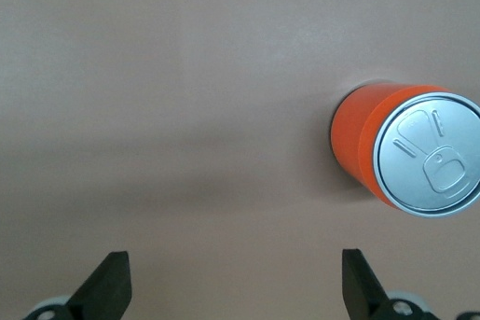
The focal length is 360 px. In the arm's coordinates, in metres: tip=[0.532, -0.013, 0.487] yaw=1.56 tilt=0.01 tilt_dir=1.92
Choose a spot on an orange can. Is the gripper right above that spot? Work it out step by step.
Orange can: pixel (413, 150)
Where the gripper would land: (249, 126)
Error right in the image ≈ 0.210 m
Error up in the image ≈ -0.011 m
Image right, in the arm's axes = (cos(yaw), sin(yaw)) = (cos(1.56), sin(1.56)) = (0.011, 1.000)
Image up, in the arm's axes = (-sin(yaw), cos(yaw)) = (-1.000, 0.011)
Move = error right × image right + error up × image up = 0.210 × (0.011, 1.000) + (-0.011) × (-1.000, 0.011) = (0.013, 0.210) m
Goal = tip + move = (0.532, -0.013) + (0.013, 0.210) = (0.545, 0.197) m
Length of the move = √(0.013² + 0.210²) = 0.210 m
Lined up (within 0.02 m)? 0.210 ≥ 0.02, so no
